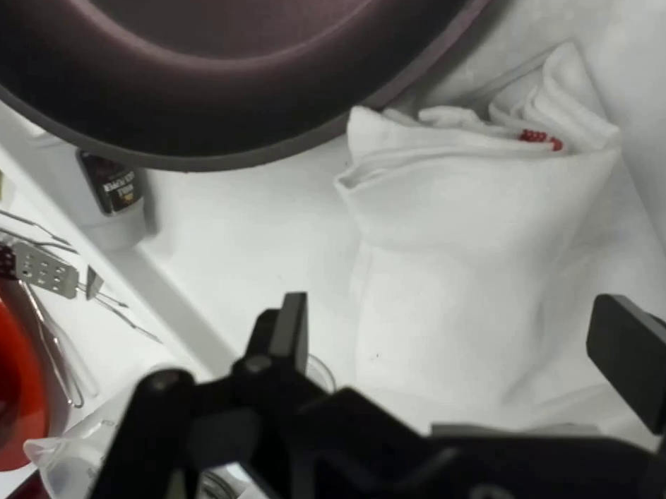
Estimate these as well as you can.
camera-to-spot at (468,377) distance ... 23.4 cm.
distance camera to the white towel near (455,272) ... 21.4 cm.
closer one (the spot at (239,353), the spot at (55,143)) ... The spot at (55,143).
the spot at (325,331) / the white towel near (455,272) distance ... 11.1 cm.
